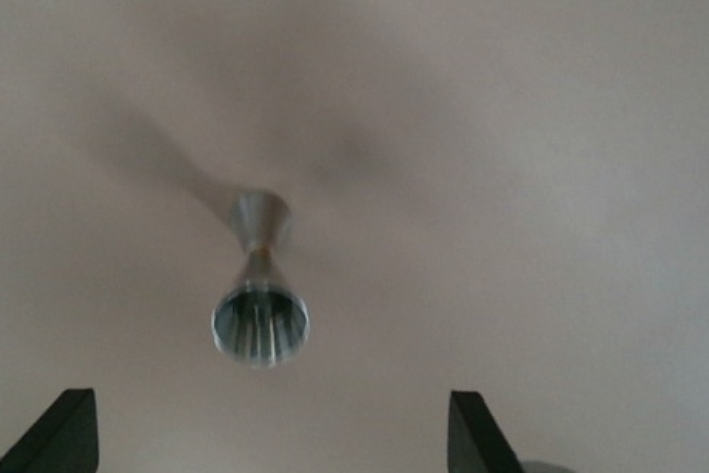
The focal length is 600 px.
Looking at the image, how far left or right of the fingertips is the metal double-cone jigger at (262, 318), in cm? 1.4 cm left or so.
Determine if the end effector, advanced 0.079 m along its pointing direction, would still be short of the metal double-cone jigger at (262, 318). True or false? True
